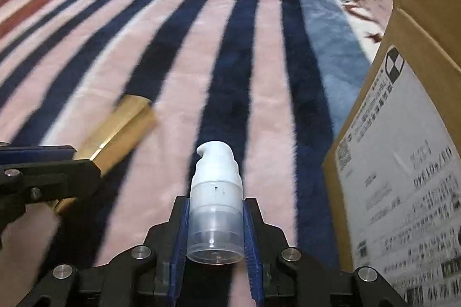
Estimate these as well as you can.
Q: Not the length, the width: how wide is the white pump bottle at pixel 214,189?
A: roughly 2.4 centimeters
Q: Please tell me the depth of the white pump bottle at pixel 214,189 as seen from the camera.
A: roughly 11.1 centimeters
